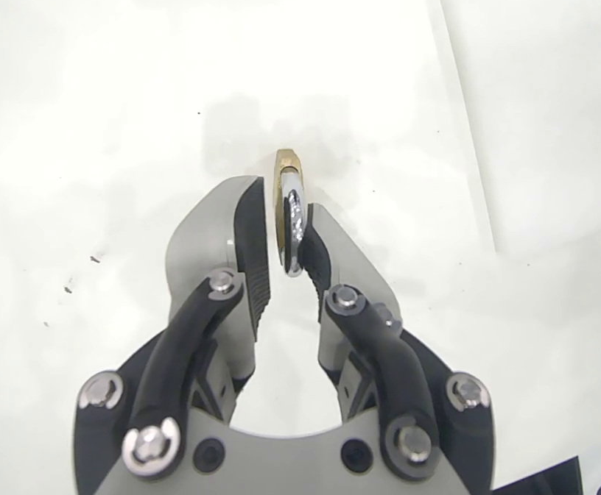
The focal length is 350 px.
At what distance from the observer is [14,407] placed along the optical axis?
20.4 cm

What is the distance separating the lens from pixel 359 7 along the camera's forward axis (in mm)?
139

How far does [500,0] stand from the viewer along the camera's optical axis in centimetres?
14.0

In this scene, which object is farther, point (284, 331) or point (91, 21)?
point (284, 331)

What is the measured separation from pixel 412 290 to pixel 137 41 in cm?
17.7

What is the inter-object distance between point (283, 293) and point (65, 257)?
0.111 meters

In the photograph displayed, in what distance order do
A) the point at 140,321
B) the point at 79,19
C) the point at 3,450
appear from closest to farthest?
the point at 79,19 → the point at 140,321 → the point at 3,450

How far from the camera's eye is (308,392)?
0.212 meters

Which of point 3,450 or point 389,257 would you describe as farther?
point 3,450

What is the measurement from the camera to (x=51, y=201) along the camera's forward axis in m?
0.160

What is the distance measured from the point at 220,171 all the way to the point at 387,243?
0.293 feet

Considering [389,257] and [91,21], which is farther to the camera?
[389,257]

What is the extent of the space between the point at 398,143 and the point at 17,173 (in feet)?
0.589

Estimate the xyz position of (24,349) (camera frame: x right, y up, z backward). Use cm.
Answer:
(-15.2, -5.7, -19.0)

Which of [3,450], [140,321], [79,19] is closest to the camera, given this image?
[79,19]

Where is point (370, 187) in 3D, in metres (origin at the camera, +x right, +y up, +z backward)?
(0.033, 0.029, -0.168)

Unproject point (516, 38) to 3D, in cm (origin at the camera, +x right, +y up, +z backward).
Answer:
(9.6, 9.2, -14.6)

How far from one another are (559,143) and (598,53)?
44 millimetres

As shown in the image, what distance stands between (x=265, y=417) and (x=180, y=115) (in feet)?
0.578

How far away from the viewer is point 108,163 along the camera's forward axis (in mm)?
156

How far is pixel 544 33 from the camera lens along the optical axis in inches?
5.74

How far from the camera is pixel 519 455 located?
24.6cm

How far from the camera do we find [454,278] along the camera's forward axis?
0.622ft
